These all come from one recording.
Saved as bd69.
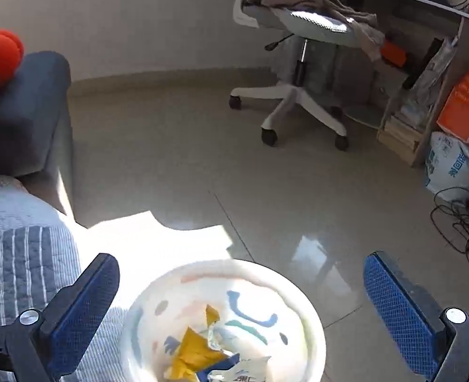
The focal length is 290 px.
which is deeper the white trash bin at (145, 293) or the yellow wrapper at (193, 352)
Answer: Farther: the yellow wrapper
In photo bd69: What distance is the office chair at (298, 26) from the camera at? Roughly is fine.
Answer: 0.81 metres.
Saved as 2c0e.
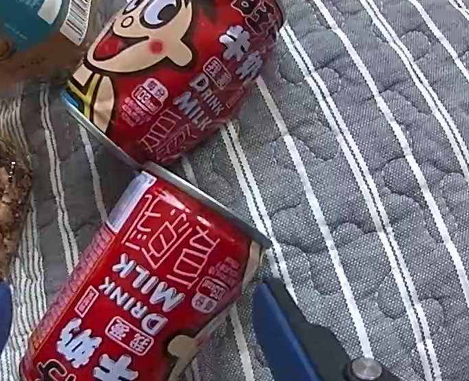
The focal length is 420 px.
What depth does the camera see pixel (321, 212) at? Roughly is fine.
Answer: It's 0.16 metres away.
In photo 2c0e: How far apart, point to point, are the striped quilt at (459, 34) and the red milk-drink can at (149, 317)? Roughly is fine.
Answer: Looks like 0.17 metres.
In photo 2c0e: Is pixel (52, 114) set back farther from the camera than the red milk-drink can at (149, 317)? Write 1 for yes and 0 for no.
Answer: 1
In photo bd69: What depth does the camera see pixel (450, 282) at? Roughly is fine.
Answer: 0.66 metres or so.
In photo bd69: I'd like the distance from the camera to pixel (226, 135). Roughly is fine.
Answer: Its depth is about 1.11 metres.
